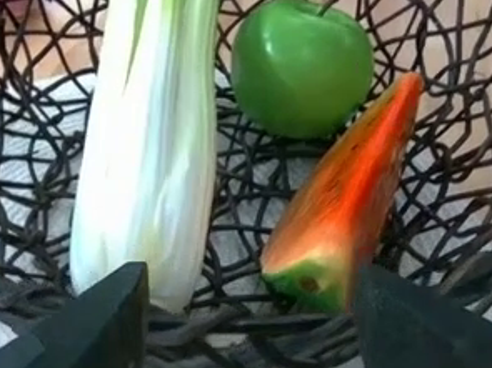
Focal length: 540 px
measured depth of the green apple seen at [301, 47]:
28 centimetres
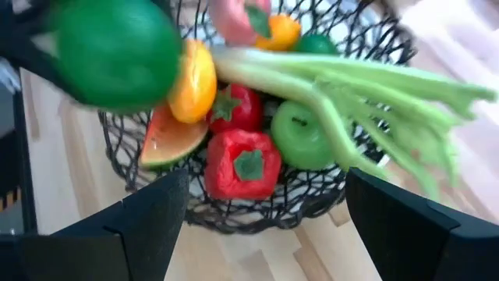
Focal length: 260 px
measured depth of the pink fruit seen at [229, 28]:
29 centimetres
